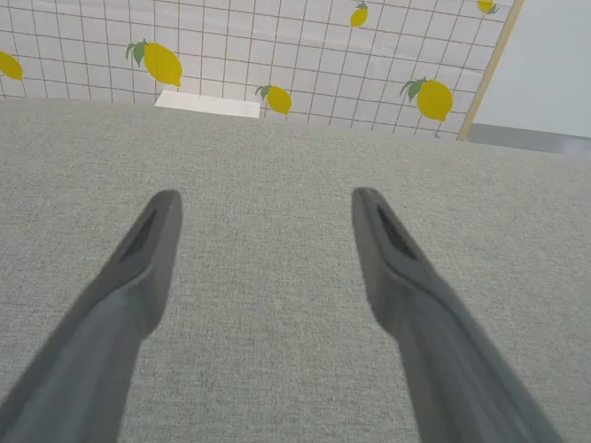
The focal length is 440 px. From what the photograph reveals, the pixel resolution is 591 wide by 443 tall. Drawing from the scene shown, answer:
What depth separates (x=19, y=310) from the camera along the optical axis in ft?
0.712

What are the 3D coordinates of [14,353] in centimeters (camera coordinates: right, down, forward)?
(-13.6, 6.4, 20.0)

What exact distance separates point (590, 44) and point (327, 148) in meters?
1.027

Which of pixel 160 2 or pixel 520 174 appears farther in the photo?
pixel 160 2

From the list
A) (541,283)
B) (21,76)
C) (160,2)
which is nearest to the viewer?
(541,283)

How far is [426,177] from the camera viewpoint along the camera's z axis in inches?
15.05

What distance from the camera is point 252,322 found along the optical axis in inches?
9.28

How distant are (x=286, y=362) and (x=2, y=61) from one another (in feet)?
3.208

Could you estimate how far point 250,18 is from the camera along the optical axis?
31.92 inches

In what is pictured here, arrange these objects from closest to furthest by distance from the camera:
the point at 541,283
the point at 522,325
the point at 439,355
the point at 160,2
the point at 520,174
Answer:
the point at 439,355, the point at 522,325, the point at 541,283, the point at 520,174, the point at 160,2

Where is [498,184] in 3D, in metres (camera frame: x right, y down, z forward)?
(0.177, -0.034, 0.394)

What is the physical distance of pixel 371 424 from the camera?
8.26 inches

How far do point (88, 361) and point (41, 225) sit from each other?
238mm

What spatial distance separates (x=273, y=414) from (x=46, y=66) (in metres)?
0.939

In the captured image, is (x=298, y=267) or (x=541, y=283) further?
(x=541, y=283)

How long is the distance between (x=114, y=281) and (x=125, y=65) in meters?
0.918

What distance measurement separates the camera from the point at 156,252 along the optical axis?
8.6cm

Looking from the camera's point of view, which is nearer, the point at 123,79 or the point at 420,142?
the point at 420,142

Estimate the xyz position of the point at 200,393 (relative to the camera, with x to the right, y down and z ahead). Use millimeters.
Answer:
(-44, 79, 204)

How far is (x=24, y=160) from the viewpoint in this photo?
314 millimetres

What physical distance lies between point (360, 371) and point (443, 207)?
16.8cm

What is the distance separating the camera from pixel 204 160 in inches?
13.60

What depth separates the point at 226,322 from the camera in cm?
23.3
